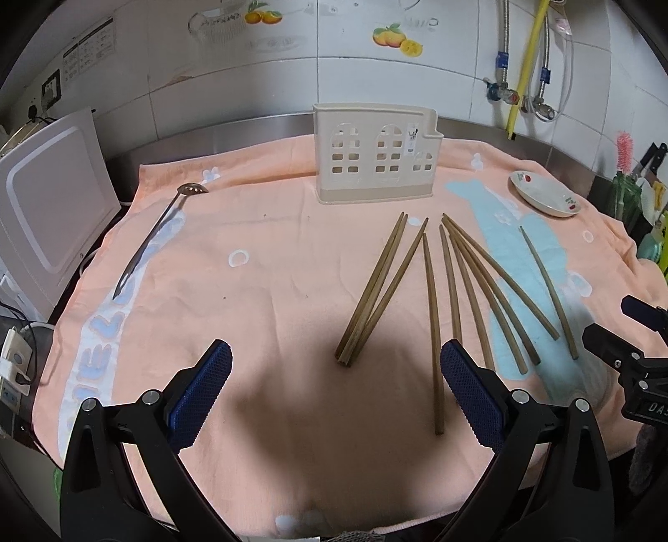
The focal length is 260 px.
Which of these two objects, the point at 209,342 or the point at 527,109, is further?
the point at 527,109

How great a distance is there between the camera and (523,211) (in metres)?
0.38

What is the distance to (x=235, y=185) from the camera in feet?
1.35

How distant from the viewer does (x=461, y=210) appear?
14.59 inches

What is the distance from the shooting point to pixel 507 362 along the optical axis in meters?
0.18

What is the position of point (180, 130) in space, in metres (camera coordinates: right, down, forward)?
(-0.303, -0.271, 0.379)

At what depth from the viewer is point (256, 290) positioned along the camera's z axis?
24.5 centimetres

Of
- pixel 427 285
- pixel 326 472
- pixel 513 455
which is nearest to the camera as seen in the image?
pixel 513 455

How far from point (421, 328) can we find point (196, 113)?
506 mm

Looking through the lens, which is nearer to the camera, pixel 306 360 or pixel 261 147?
pixel 306 360

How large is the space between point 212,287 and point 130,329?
0.11 meters

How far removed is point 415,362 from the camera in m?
0.19

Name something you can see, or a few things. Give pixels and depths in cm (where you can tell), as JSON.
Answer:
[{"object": "peach towel", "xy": [251, 317], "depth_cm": 22.2}, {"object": "small white dish", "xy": [547, 200]}, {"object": "white microwave", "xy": [50, 209]}, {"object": "slotted metal spoon", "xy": [145, 242], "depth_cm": 28.8}, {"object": "beige utensil holder", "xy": [376, 161], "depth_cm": 33.3}]

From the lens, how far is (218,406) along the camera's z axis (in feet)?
0.52

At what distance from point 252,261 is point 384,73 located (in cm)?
41.0

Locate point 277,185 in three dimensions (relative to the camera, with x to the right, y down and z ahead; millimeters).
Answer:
(-99, -142, 411)

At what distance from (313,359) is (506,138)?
62.0 centimetres

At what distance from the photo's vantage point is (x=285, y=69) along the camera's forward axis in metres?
0.34
